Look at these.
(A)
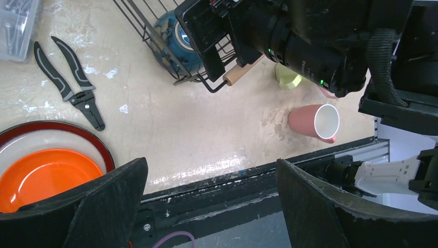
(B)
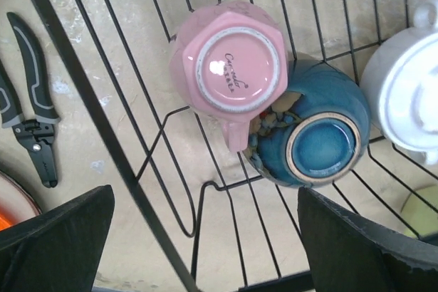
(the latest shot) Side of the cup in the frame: right.
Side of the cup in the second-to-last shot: right.
